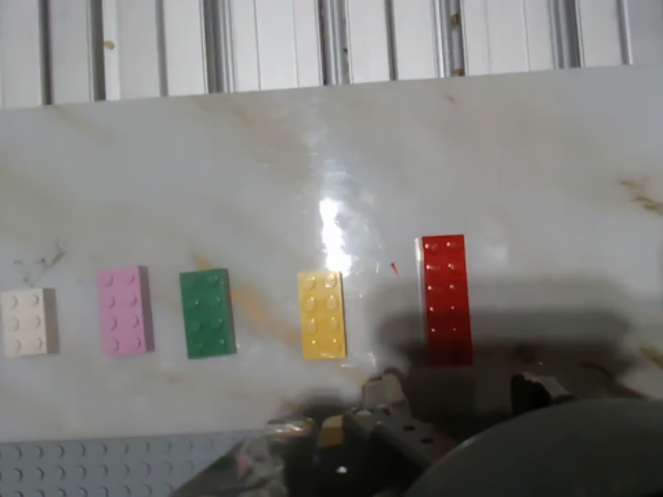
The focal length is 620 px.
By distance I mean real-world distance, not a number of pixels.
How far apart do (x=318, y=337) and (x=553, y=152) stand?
4.51 inches

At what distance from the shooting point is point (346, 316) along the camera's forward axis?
23.9cm

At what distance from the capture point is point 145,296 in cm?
23.8

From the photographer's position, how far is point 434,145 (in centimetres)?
24.2

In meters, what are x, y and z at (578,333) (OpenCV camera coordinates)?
(0.094, 0.032, 0.235)

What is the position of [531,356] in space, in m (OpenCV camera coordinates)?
(0.076, 0.041, 0.236)

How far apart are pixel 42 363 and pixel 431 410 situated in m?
0.149

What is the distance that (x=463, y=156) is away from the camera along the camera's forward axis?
24.1 cm

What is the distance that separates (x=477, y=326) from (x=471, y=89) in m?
0.092

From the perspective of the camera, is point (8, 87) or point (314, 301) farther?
point (8, 87)

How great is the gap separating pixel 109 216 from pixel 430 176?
0.410 feet

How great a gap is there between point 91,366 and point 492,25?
0.204 meters

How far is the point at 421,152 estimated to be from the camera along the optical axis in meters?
0.242

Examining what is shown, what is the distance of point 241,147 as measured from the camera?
24.4 centimetres

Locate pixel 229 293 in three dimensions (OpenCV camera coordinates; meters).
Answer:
(-0.039, 0.017, 0.240)

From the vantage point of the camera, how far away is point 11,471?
23.6cm

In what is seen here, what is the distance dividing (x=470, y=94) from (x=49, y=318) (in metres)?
0.181

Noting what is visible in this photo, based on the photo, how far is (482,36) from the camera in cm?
24.5

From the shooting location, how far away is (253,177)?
24.4cm
